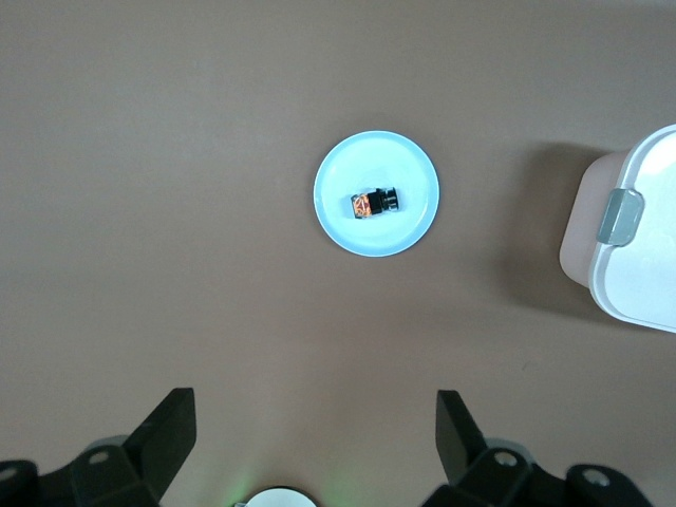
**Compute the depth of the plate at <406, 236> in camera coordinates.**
62.7 cm

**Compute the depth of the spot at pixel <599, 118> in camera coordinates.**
59.7 cm

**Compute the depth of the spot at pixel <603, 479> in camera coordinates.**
9.5 cm

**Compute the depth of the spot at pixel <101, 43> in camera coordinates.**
59.8 cm

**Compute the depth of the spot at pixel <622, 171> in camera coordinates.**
47.0 cm

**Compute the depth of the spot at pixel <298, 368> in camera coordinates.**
67.8 cm

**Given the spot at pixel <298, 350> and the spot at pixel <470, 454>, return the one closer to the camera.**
The spot at pixel <470, 454>

